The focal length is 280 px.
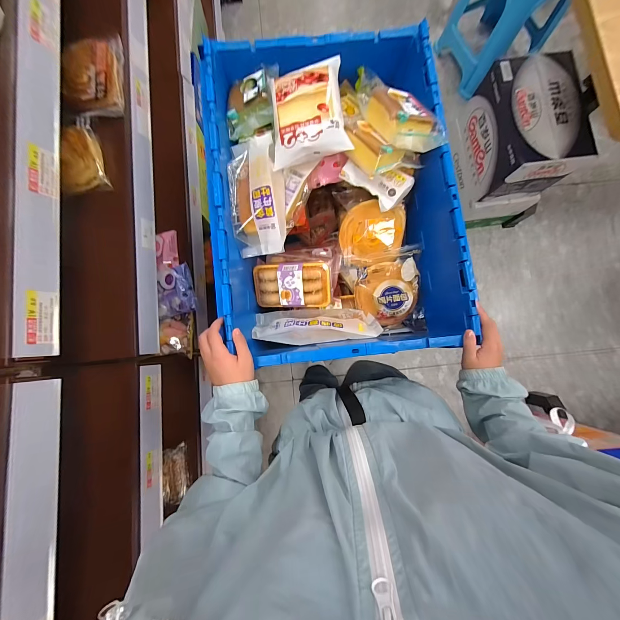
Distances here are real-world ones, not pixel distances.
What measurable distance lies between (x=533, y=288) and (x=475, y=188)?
25.31 inches

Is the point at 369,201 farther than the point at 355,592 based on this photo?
Yes

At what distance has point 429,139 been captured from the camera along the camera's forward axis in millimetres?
469

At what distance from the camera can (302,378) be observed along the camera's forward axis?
1297 mm

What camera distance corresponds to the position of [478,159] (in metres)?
1.06

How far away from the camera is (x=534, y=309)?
4.481ft

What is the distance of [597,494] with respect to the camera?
0.20 meters

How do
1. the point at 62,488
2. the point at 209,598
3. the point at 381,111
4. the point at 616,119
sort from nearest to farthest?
the point at 209,598, the point at 62,488, the point at 381,111, the point at 616,119

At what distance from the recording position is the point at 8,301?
313mm

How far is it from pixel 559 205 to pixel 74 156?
6.255ft

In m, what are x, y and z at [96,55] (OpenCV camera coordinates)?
(-0.441, -0.527, 0.572)

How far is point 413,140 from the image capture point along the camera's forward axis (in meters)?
0.47

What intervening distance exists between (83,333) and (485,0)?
2.29m

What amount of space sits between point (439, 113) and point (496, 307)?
113.3 cm

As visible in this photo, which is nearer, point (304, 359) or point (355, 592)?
point (355, 592)

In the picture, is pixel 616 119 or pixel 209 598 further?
pixel 616 119

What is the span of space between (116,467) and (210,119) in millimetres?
684

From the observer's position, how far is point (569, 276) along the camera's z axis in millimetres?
1367

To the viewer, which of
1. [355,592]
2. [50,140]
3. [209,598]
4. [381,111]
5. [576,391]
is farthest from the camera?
[576,391]

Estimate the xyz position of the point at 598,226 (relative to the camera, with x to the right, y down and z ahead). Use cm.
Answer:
(139.1, -40.4, 133.6)

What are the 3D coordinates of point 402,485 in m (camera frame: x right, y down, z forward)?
(0.070, 0.133, 0.210)

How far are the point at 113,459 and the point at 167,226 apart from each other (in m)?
0.81

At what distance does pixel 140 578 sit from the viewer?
22.1 cm
